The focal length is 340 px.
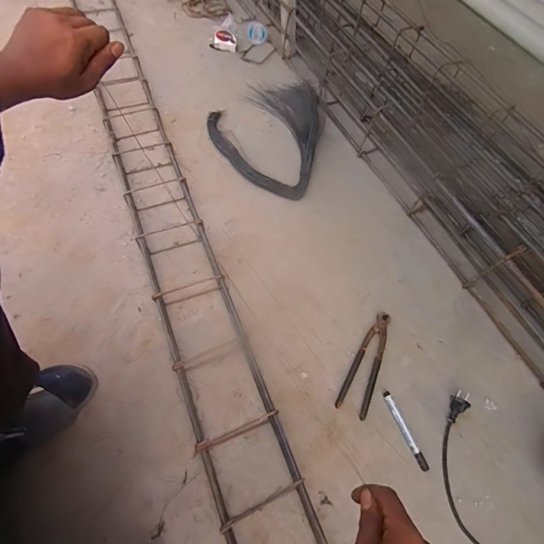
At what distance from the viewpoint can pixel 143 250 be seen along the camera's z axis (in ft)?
2.438

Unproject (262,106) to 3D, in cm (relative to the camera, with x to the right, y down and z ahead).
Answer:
(-2.8, -51.2, 104.8)

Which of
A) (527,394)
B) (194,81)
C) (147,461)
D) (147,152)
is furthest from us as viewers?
(194,81)

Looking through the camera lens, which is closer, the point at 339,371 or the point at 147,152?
the point at 339,371

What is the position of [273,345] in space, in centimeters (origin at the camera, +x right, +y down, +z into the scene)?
(0.4, 15.2, 69.4)

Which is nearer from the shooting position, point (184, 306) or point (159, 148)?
point (184, 306)

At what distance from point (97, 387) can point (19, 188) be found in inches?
22.51

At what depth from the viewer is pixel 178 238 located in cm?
80.6

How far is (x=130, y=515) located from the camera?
0.535 m

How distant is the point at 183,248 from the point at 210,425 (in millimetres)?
394

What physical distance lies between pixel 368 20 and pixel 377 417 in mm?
965

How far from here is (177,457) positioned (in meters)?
0.591

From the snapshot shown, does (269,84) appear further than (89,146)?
Yes

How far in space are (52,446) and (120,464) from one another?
0.119 metres

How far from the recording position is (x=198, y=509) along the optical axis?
0.562 meters

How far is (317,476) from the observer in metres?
0.597

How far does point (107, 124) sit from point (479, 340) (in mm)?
1061

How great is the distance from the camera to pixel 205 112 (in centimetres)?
102.6

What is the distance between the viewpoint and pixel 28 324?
0.694m

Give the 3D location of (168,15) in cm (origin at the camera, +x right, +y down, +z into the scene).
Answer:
(-38.0, -94.8, 126.1)

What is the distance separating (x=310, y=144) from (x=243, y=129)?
21.3 centimetres

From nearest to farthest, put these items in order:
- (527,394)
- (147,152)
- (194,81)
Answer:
1. (527,394)
2. (147,152)
3. (194,81)

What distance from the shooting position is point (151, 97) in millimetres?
1031
